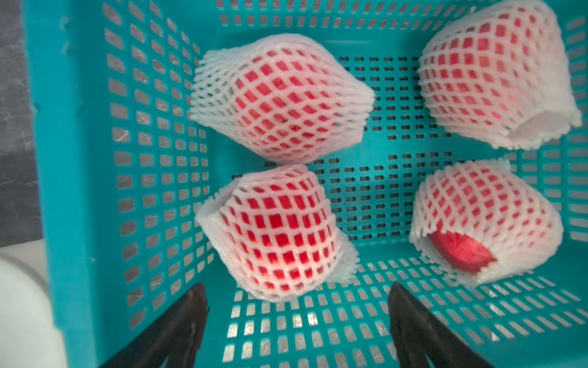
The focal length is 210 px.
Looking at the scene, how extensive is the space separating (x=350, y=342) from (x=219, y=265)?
0.116m

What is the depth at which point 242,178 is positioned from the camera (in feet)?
0.408

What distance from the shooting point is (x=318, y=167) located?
0.197 meters

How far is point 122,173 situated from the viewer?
10.0 cm

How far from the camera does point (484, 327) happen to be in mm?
131

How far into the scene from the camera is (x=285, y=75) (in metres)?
0.117

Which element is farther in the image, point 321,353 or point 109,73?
point 321,353

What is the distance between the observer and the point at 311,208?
122mm

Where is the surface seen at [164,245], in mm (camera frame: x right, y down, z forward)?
(-80, 38, 125)

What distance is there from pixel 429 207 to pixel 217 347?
0.577 ft

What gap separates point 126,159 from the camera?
10.2cm

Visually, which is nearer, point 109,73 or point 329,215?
point 109,73

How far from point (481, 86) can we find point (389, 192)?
0.333 feet

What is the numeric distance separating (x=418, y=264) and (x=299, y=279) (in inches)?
4.98

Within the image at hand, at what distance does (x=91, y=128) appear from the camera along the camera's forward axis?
0.086 meters

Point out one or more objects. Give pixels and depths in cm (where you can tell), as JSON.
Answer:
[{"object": "basket", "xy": [80, 160], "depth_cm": 8.1}, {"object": "foam nets", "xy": [279, 98]}]

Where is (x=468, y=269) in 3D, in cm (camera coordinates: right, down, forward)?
(12.4, 6.1, 14.7)

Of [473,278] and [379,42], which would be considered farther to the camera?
[379,42]
